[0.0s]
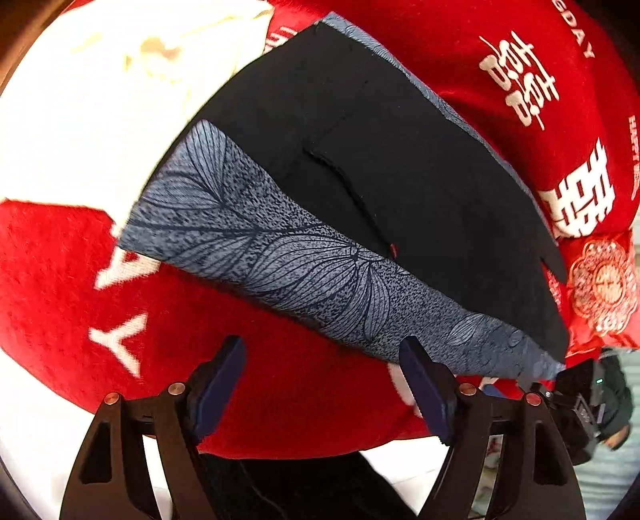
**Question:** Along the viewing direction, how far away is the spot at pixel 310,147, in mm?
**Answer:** Roughly 124 mm.

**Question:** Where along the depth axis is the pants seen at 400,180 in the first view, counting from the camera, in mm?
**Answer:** Roughly 162 mm.

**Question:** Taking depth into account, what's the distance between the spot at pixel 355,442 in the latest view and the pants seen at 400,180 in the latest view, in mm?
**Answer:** Roughly 199 mm.

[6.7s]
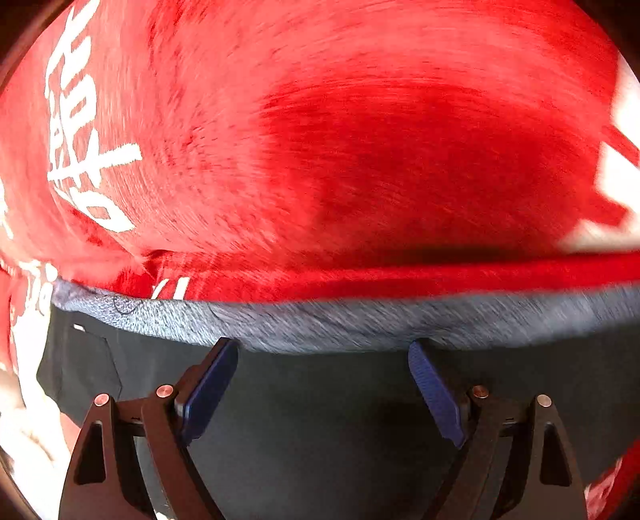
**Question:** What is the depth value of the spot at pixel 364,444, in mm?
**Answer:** Roughly 95 mm.

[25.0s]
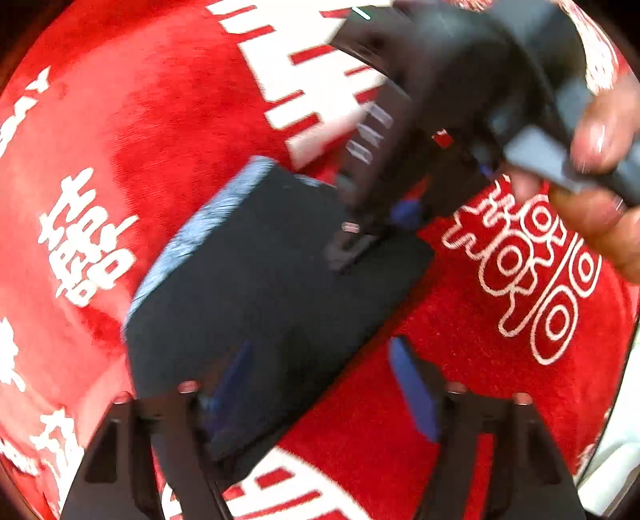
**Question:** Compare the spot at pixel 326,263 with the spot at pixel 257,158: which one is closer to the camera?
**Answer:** The spot at pixel 326,263.

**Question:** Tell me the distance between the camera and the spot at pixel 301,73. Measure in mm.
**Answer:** Roughly 171 mm.

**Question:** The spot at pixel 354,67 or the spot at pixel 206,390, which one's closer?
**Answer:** The spot at pixel 206,390.

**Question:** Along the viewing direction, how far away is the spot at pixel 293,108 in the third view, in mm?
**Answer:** Roughly 195 mm.

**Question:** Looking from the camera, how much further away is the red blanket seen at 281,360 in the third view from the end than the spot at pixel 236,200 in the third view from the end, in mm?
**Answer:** Roughly 26 mm.

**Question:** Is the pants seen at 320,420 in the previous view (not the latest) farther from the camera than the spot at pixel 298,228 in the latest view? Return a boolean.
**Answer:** False

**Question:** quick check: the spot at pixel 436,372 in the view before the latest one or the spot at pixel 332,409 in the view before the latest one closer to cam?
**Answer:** The spot at pixel 436,372 in the view before the latest one.

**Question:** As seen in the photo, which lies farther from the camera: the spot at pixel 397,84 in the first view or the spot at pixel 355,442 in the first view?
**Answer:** The spot at pixel 397,84 in the first view.

